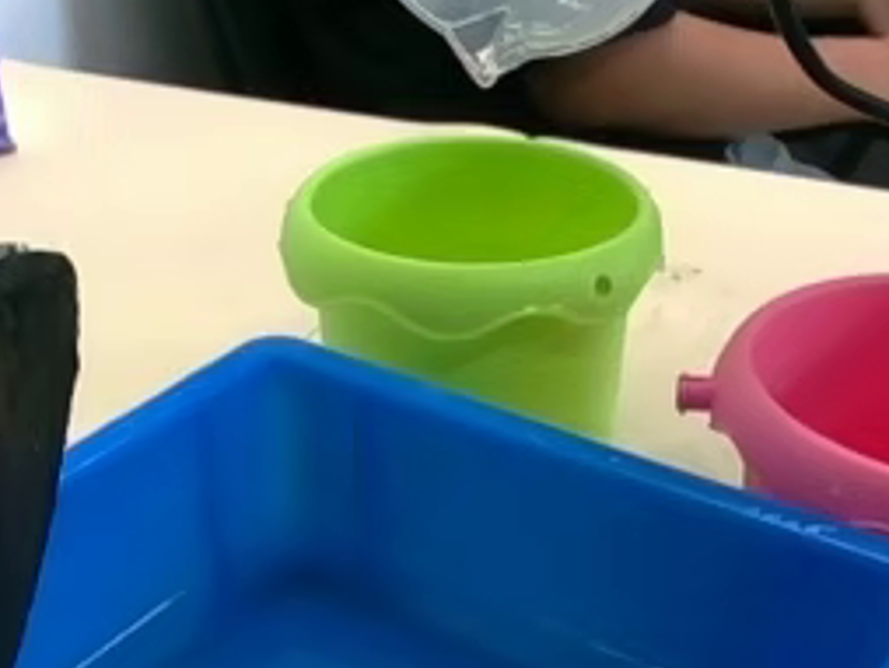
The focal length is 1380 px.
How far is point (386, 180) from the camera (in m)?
0.442
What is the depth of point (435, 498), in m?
0.336
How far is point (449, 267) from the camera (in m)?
0.361
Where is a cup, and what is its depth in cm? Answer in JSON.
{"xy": [866, 403], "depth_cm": 35.4}
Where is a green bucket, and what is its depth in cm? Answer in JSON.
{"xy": [477, 313], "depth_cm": 36.2}
